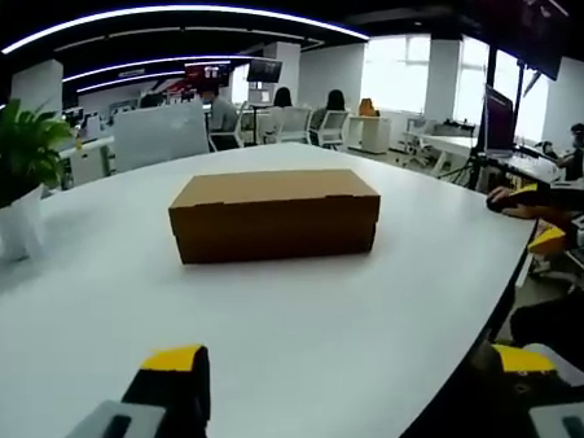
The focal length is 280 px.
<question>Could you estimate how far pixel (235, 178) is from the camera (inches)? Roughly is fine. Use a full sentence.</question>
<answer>From where the picture was taken, pixel (235, 178) is about 18in away.</answer>
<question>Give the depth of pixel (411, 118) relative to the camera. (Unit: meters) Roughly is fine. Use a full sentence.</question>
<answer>The camera is separated from pixel (411, 118) by 4.42m.</answer>
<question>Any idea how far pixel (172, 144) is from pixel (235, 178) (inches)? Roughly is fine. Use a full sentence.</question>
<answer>A straight line from pixel (172, 144) to pixel (235, 178) would be 35in long.</answer>
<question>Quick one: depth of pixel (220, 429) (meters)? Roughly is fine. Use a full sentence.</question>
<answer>Pixel (220, 429) appears at a camera distance of 0.17m.</answer>
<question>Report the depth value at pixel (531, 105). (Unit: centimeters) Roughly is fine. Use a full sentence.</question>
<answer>Pixel (531, 105) lies at roughly 279cm from the camera.</answer>
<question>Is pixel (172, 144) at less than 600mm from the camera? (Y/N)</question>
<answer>N</answer>
